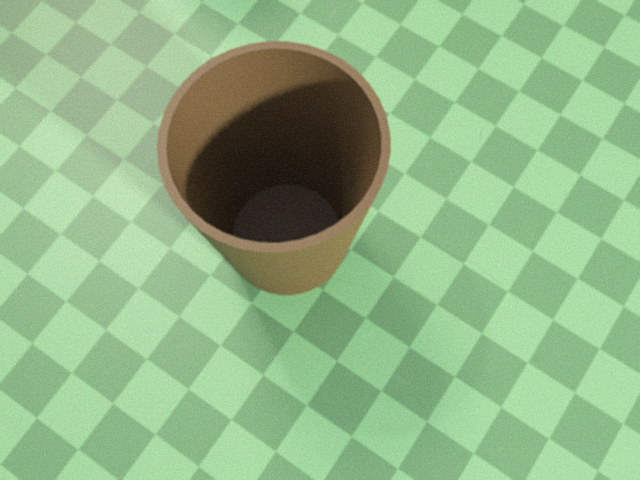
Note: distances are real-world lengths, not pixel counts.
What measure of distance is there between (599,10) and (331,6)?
0.130 metres

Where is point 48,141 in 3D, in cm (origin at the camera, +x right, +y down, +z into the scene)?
(-12.4, -4.5, 34.3)

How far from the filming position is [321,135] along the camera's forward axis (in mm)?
289

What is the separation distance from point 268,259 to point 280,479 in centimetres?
10.3

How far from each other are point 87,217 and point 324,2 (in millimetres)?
153

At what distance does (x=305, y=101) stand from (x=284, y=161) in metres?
0.044

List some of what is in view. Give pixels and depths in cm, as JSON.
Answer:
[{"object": "cup", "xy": [275, 160], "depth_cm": 31.2}]

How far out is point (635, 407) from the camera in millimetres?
303

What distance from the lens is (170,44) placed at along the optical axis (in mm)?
359

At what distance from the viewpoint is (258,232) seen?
32.3cm

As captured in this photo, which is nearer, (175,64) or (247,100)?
(247,100)

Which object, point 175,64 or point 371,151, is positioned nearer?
point 371,151

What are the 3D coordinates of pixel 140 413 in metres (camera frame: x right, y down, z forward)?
(-0.072, 0.070, 0.303)

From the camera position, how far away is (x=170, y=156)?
242mm

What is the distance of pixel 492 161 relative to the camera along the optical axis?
1.110 feet

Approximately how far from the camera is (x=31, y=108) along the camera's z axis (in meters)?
0.348

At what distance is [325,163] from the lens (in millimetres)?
304

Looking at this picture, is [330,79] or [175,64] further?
[175,64]
